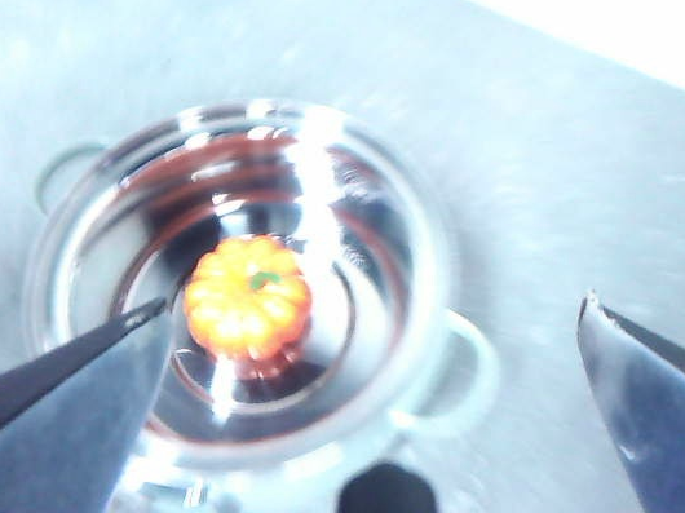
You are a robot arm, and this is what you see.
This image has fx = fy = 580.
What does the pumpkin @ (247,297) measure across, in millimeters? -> Approximately 82mm.
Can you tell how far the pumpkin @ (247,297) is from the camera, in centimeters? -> It's 35.3cm away.
